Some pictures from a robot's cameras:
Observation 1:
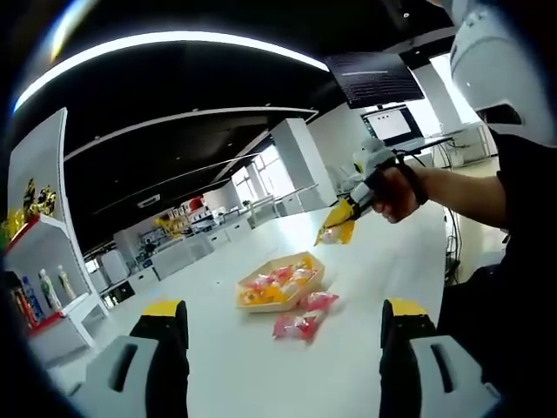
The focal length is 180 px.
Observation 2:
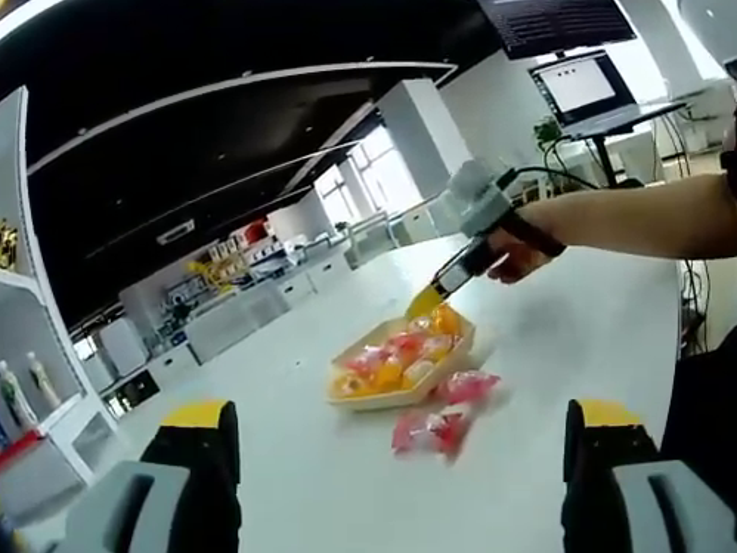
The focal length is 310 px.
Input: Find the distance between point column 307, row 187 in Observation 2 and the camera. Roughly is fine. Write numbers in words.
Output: Two hundred twenty-six inches.
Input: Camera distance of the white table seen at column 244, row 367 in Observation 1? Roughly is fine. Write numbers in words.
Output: Seven inches.
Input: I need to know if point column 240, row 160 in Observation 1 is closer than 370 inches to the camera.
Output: Yes.
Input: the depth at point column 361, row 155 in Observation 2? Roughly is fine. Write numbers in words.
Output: Two hundred seven inches.
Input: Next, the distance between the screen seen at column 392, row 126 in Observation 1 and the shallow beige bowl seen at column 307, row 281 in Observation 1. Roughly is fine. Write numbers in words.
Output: Thirty-six inches.
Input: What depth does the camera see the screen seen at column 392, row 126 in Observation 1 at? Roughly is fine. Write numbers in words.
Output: Thirty-one inches.
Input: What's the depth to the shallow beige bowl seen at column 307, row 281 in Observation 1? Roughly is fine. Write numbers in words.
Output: Thirteen inches.
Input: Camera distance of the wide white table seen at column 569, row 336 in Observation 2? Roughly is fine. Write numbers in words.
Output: Eleven inches.
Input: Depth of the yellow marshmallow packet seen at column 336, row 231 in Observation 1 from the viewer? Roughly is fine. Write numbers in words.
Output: Eleven inches.
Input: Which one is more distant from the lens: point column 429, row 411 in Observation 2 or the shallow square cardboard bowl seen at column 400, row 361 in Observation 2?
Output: The shallow square cardboard bowl seen at column 400, row 361 in Observation 2.
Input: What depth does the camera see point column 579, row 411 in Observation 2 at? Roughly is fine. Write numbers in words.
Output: Three inches.
